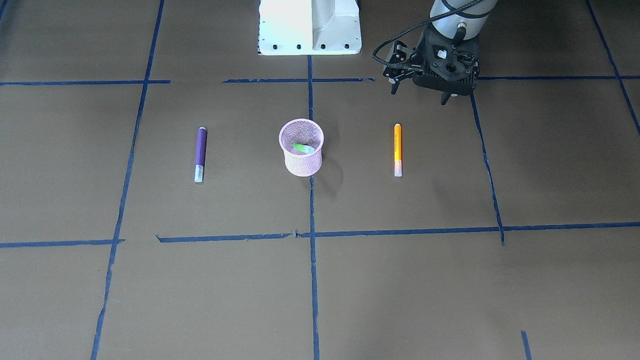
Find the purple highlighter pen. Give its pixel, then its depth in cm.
(201, 150), 89.2 cm
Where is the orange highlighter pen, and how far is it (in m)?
(397, 130), 0.936 m
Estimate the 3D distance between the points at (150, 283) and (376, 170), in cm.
51.7
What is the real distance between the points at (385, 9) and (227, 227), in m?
0.731
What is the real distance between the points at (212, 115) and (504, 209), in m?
0.697
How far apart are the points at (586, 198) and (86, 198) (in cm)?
108.4
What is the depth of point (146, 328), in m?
0.749
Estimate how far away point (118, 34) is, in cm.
102.6
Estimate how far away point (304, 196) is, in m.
0.866
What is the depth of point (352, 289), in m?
0.788
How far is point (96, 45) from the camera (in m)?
1.013
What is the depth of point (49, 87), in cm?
95.5
